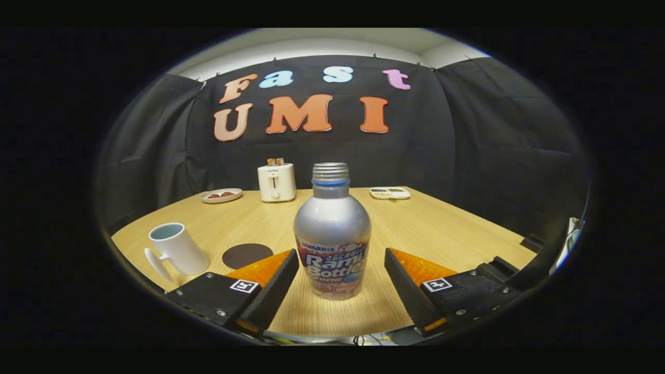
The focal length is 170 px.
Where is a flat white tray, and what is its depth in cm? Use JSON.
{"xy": [389, 193], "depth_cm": 69.3}
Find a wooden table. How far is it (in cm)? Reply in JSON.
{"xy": [441, 228], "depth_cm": 35.5}
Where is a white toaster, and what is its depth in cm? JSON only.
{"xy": [276, 182], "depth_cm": 66.5}
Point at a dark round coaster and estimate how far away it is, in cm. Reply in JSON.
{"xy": [245, 254], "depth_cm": 26.5}
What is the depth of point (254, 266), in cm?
10.5
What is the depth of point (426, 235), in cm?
33.3
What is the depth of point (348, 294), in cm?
16.5
